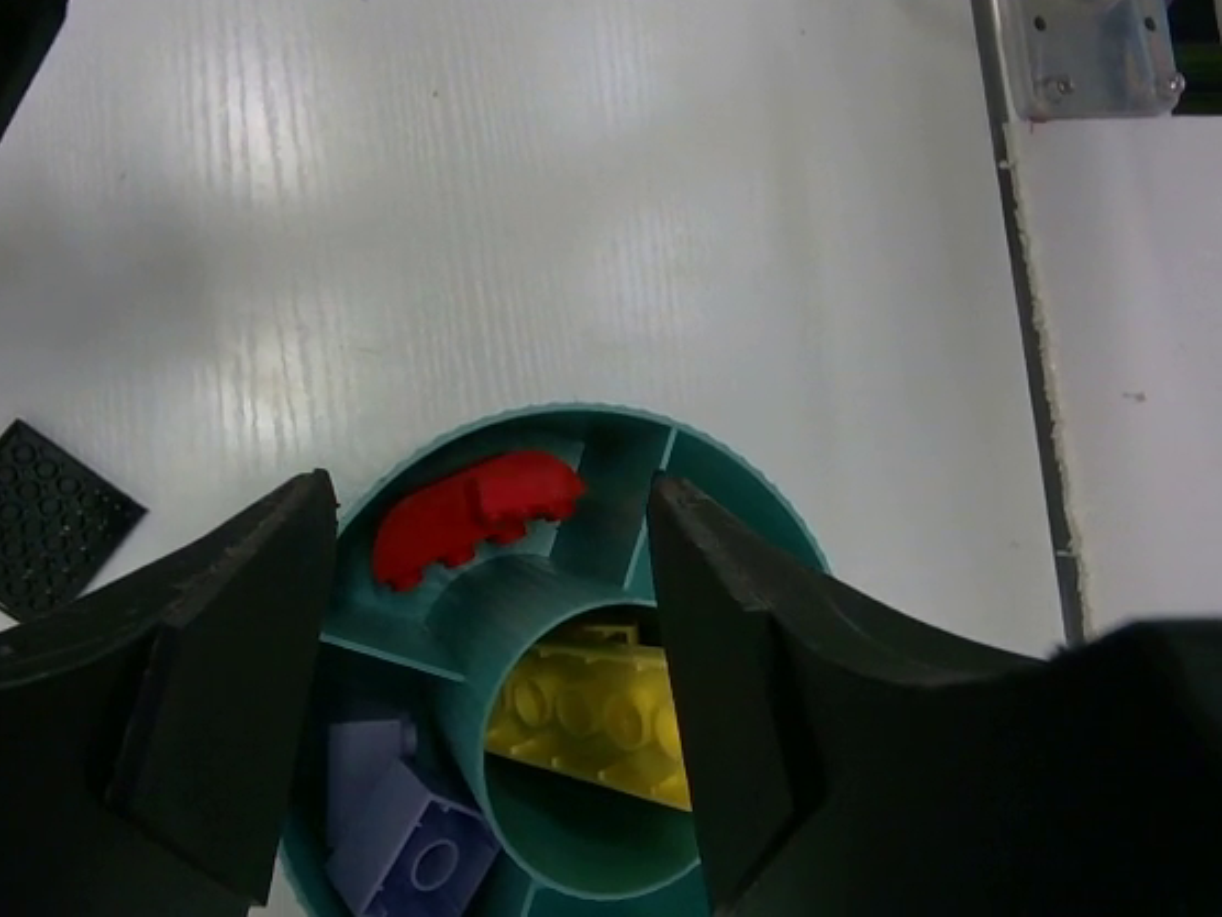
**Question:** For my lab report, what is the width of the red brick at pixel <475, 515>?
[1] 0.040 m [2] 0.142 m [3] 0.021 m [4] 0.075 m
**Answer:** [3]

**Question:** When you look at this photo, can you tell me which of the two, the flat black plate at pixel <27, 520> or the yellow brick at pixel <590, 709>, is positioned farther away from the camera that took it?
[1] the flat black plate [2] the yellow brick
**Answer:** [1]

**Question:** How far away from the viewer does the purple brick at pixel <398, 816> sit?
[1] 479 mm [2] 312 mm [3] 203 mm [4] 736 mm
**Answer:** [3]

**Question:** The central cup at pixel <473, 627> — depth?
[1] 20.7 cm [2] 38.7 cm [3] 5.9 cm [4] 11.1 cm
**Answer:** [1]

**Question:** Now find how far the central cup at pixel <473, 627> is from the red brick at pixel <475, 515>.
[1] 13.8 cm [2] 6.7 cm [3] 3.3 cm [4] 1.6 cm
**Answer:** [3]

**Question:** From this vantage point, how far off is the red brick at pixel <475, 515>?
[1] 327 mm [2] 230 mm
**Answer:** [2]

